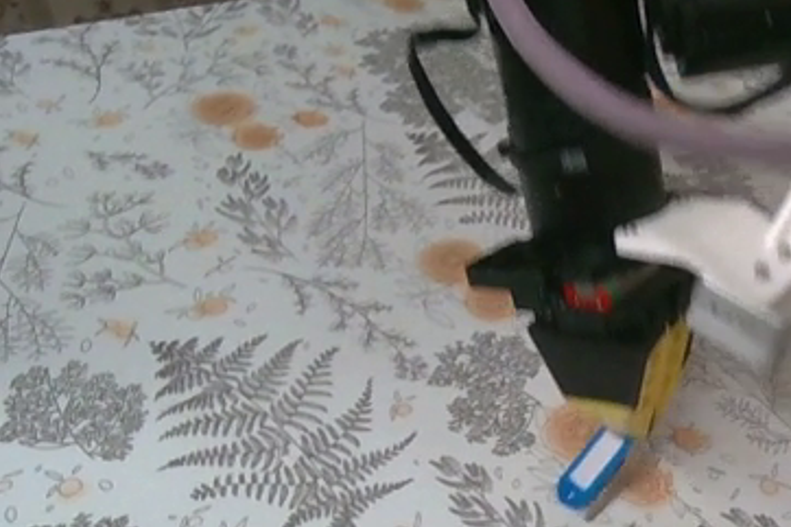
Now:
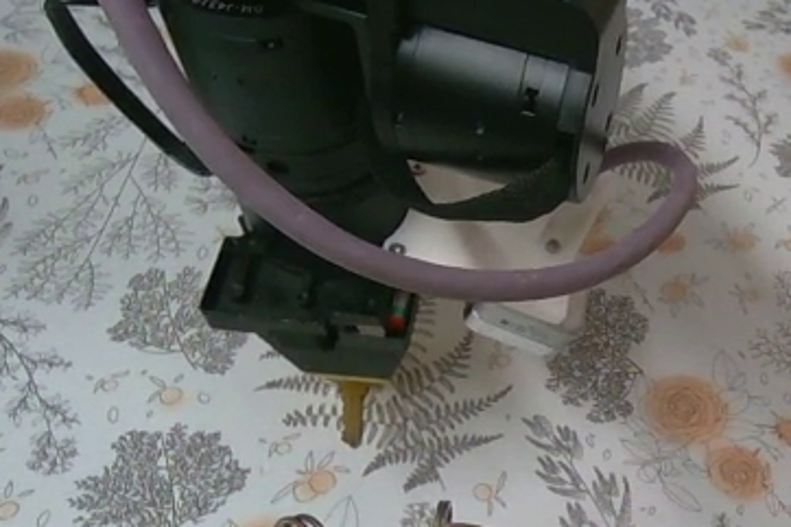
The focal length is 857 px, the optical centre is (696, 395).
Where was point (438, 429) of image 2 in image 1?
[348, 483]
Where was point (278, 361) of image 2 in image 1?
[178, 439]
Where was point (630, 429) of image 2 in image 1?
[535, 457]
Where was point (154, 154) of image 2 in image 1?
[21, 255]
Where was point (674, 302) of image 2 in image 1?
hidden
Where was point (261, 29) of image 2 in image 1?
moved
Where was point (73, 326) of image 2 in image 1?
out of view
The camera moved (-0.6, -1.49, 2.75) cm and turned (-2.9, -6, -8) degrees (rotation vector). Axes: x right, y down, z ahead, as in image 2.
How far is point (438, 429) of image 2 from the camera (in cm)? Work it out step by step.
Same point in image 1: (348, 483)
Lens distortion: small
With the camera's turn undone = (348, 483) rotated by (2.9, 6, 8) degrees = (444, 396)
Shift in y = 396 − 429 = -33 px
Pixels from centre = 396 − 395 = 1 px
Depth = (focal length × move down − pixels from centre × move ahead) ÷ shift = (857 × (-1.49) − 1 × 2.75) ÷ (-33) = (-1276.93 − 2.75) ÷ (-33) = -1279.68 ÷ (-33) = 38.8 cm
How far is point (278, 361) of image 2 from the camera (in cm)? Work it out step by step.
Same point in image 1: (178, 439)
Lens distortion: small
With the camera's turn undone = (178, 439) rotated by (2.9, 6, 8) degrees = (295, 332)
Shift in y = 332 − 361 = -29 px
Pixels from centre = 332 − 395 = -63 px
Depth = (focal length × move down − pixels from centre × move ahead) ÷ shift = (857 × (-1.49) − (-63) × 2.75) ÷ (-29) = (-1276.93 − (-173.25)) ÷ (-29) = -1103.68 ÷ (-29) = 38.1 cm
